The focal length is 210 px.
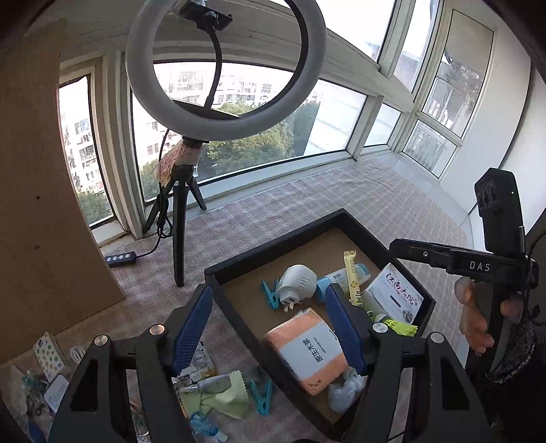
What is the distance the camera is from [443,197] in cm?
98.2

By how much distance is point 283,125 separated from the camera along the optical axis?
1.744 ft

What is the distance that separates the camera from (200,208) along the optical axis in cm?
44.4

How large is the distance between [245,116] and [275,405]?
400mm

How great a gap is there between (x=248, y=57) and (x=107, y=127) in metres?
0.26

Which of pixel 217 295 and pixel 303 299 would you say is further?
pixel 303 299

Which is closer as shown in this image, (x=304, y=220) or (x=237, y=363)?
(x=237, y=363)

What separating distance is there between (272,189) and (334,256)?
0.798ft

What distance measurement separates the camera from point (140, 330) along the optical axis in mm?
244

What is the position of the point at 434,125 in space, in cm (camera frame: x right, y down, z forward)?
(115.0, -74.0, 98.3)

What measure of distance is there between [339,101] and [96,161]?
0.72 m

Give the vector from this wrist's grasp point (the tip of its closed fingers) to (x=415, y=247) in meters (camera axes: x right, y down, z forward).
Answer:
(0.135, -0.019, 0.029)

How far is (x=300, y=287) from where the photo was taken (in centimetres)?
30.8

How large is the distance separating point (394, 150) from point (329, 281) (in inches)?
55.45

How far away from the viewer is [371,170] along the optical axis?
84.0 cm

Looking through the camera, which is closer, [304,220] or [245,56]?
[245,56]

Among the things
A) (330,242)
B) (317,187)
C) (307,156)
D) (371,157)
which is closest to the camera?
(330,242)

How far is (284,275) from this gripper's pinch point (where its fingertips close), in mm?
197

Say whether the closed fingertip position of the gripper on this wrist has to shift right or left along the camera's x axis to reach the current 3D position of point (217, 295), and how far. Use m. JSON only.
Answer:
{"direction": "left", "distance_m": 0.074}

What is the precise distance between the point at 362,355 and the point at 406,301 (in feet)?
1.23

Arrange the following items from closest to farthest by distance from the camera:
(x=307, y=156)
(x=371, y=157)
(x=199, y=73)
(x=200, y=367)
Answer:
(x=200, y=367) → (x=199, y=73) → (x=307, y=156) → (x=371, y=157)

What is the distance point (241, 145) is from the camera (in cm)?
48.6

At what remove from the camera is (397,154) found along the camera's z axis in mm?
1252

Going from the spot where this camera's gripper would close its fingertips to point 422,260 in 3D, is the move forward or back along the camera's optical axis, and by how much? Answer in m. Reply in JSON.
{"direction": "forward", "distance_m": 0.022}

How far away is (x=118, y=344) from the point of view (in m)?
0.06

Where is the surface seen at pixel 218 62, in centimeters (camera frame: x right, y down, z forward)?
(-6.0, -19.6, 18.1)

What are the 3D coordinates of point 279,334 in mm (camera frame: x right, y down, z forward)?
(13, 135, 249)
